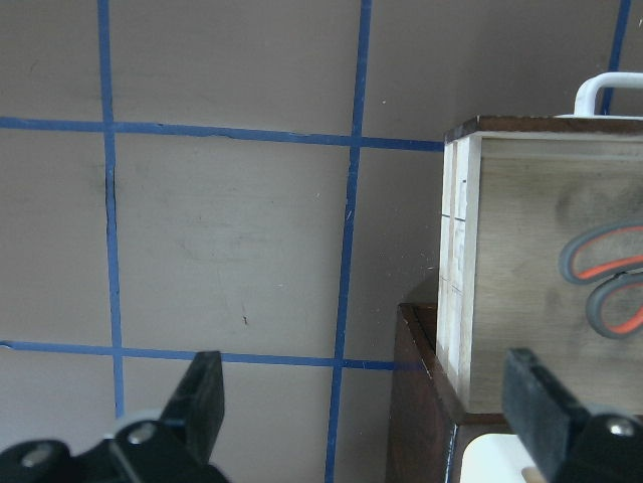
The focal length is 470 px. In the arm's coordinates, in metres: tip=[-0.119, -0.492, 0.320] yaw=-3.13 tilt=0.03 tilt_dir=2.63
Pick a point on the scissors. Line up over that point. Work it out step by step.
Scissors: at (617, 269)
Spot straight below the gripper: (338, 208)
Gap right in the picture ≈ 0.213 m
Gap up in the picture ≈ -0.032 m
Picture right, in the arm's axes = (cos(yaw), sin(yaw)) = (cos(-3.13), sin(-3.13)) = (-1.000, -0.012)
Picture up, in the arm's axes = (-sin(yaw), cos(yaw)) = (0.012, -1.000)
Move = gap right * picture right + gap up * picture up = 0.213 * (-1.000, -0.012) + (-0.032) * (0.012, -1.000) = (-0.213, 0.029) m
Goal = tip + move = (-0.119, -0.492) + (-0.213, 0.029) = (-0.332, -0.463) m
Length of the move = sqrt((-0.213)^2 + 0.029^2) = 0.215 m
Lined up to begin with (within 0.02 m)? 0.215 >= 0.02, so no
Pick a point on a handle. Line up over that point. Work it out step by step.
Handle: at (610, 79)
Spot straight below the gripper: (338, 208)
Gap right in the picture ≈ 0.179 m
Gap up in the picture ≈ 0.106 m
Picture right, in the arm's axes = (cos(yaw), sin(yaw)) = (cos(-3.13), sin(-3.13)) = (-1.000, -0.012)
Picture up, in the arm's axes = (-sin(yaw), cos(yaw)) = (0.012, -1.000)
Move = gap right * picture right + gap up * picture up = 0.179 * (-1.000, -0.012) + 0.106 * (0.012, -1.000) = (-0.178, -0.108) m
Goal = tip + move = (-0.119, -0.492) + (-0.178, -0.108) = (-0.297, -0.600) m
Length of the move = sqrt((-0.178)^2 + (-0.108)^2) = 0.208 m
Lined up to begin with (within 0.02 m)? 0.208 >= 0.02, so no
